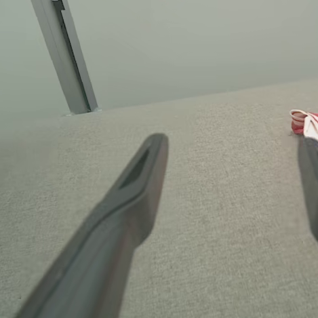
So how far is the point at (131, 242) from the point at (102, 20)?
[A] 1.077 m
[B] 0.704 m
[B] 0.704 m
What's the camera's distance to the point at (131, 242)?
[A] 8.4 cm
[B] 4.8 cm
[A] 8.4 cm
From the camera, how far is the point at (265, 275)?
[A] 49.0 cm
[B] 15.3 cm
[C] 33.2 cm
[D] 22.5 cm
[D] 22.5 cm
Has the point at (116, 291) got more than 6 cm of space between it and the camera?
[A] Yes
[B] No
[A] Yes
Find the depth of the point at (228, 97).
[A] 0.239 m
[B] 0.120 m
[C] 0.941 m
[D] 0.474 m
[D] 0.474 m
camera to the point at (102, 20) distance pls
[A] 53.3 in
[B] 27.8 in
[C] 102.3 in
[B] 27.8 in
